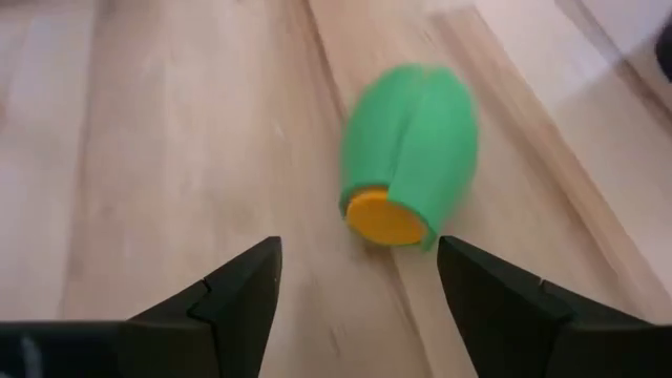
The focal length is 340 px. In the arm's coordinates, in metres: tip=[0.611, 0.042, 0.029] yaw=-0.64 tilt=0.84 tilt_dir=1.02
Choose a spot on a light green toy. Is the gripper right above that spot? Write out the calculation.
Light green toy: at (412, 132)
Going straight down, the gripper lands at: (368, 272)
Offset right in the image ≈ 0.017 m
Offset up in the image ≈ 0.038 m
Image right, in the arm's axes = (cos(yaw), sin(yaw)) = (cos(-0.64), sin(-0.64)) = (0.802, -0.597)
Image up, in the arm's axes = (-sin(yaw), cos(yaw)) = (0.597, 0.802)
Move = offset right · image right + offset up · image up = 0.017 · (0.802, -0.597) + 0.038 · (0.597, 0.802) = (0.036, 0.020) m
Goal = tip + move = (0.611, 0.042) + (0.036, 0.020) = (0.647, 0.062) m
Length of the move = √(0.036² + 0.020²) = 0.041 m
Lined up (within 0.02 m)? 0.041 ≥ 0.02, so no
